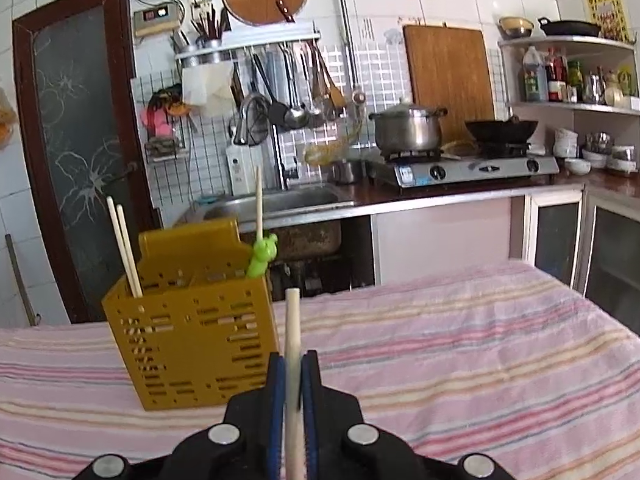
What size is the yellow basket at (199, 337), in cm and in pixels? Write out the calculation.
Actual span: about 18.3 cm
Edge pixels: (173, 227), (204, 405)
Span in pixels = sqrt((204 - 173)^2 + (405 - 227)^2) = 181 px
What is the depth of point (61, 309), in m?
1.733
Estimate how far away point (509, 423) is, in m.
0.255
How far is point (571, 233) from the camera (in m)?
1.183
